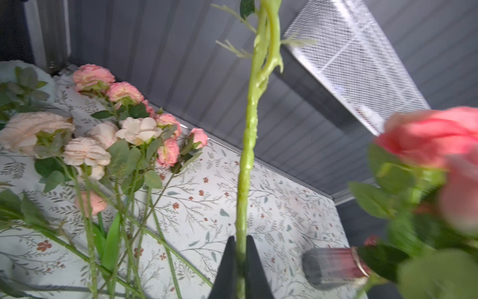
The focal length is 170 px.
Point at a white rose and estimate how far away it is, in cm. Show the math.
Pixel: (140, 130)
Endpoints: (139, 118), (139, 144)
Apparent size = 144 - 118 = 26 px
Physical size ≈ 5.3 cm
Distance = focal length · physical size / apparent size = 170 · 5.3 / 26 = 34.7 cm
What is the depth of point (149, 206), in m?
0.357
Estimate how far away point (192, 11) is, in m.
0.362
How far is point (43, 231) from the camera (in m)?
0.245
